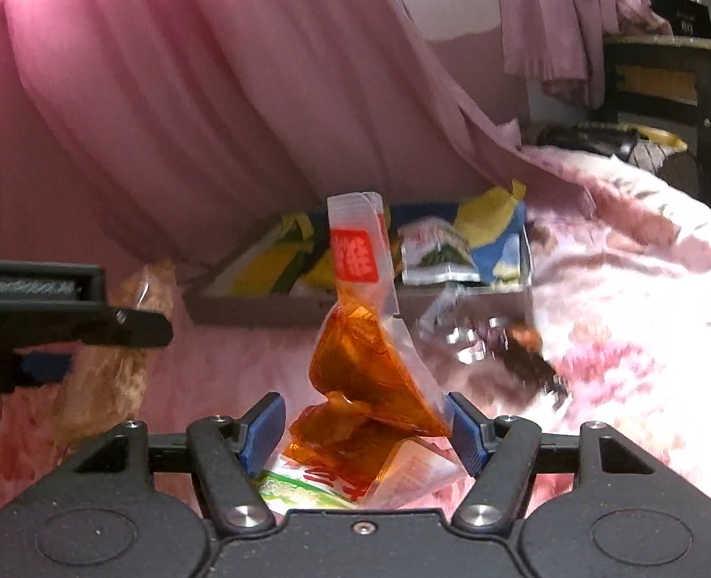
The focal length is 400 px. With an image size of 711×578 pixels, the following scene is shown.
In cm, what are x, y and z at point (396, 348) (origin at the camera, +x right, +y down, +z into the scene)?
(1.3, 1.8, 12.1)

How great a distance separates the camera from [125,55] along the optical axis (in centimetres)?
42.8

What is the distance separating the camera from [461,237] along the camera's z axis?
452 mm

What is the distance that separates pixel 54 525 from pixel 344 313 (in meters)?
0.101

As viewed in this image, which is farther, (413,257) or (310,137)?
(310,137)

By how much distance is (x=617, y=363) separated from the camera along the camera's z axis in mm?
264

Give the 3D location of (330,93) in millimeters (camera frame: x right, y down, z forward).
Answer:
(-37, -275, 513)

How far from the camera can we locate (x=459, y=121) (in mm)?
512

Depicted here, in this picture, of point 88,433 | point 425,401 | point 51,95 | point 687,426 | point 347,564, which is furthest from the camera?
point 51,95

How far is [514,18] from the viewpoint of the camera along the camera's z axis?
64.0 centimetres

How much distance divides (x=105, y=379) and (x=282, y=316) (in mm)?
218

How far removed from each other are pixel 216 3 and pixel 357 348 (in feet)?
1.730

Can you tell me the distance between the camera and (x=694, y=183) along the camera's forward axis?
476 mm

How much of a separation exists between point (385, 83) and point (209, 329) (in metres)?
0.409

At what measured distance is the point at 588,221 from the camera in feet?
1.380

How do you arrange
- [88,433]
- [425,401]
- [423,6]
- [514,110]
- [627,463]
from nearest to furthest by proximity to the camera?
[627,463]
[425,401]
[88,433]
[423,6]
[514,110]

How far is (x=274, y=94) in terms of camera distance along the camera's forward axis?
48.9cm

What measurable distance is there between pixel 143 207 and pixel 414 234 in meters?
0.388

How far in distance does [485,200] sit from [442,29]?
0.411 m

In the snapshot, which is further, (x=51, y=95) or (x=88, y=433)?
(x=51, y=95)

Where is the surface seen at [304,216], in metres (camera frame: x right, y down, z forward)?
(-0.079, -0.112, 0.607)

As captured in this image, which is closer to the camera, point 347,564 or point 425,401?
point 347,564

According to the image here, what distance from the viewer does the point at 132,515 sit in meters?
0.049
